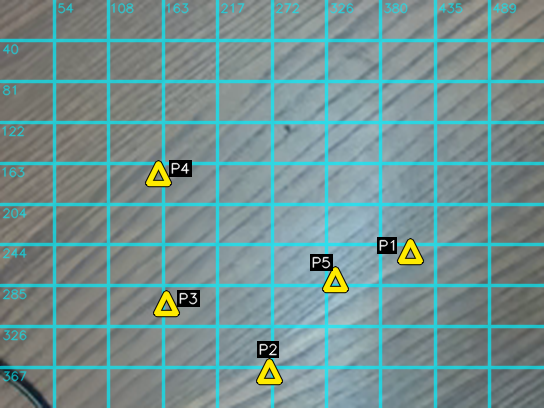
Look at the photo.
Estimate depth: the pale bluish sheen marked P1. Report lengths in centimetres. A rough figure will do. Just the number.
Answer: 38
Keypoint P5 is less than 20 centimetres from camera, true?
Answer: No.
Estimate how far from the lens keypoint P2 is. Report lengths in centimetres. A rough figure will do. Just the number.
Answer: 40
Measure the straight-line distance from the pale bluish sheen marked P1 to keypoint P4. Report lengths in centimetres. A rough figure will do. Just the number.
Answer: 14
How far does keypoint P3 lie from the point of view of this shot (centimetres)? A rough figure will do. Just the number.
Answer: 41
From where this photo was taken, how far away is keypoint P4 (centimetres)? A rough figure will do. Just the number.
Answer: 41
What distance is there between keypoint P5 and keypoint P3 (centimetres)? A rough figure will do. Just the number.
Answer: 9
